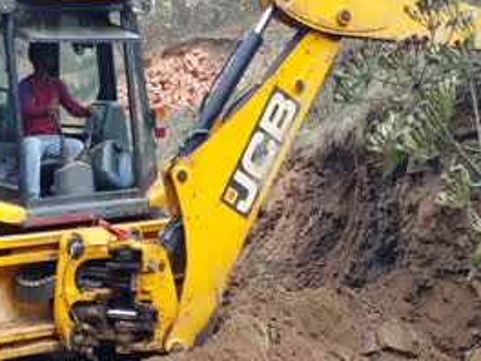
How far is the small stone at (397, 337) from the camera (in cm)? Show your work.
Endpoints: (376, 339), (417, 339)
True size ≈ 21.7 cm
Size in the image = 417 - 376 = 41 px
Focal length ≈ 1210 px
Distance from the camera = focal length · true size / size in the image = 1210 · 21.7 / 41 = 640.4 cm
